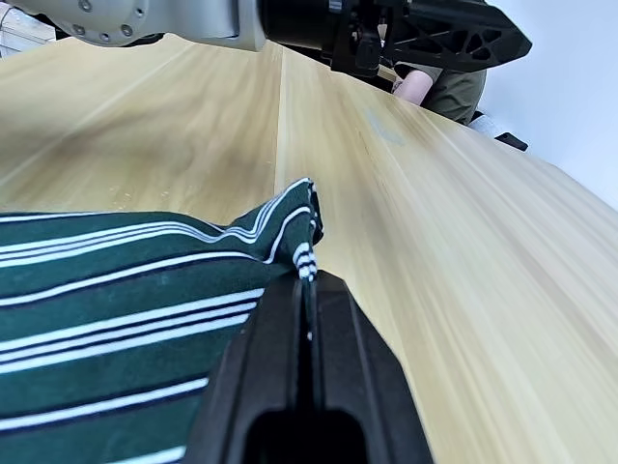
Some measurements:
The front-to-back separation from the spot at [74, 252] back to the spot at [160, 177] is 8.4 centimeters.
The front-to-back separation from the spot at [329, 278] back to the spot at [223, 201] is 12.5 centimeters.
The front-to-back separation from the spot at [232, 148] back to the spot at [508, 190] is 22.1 centimeters.
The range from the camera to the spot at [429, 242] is 27.4 centimeters.
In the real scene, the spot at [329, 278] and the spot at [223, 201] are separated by 14.9 centimeters, point to point.
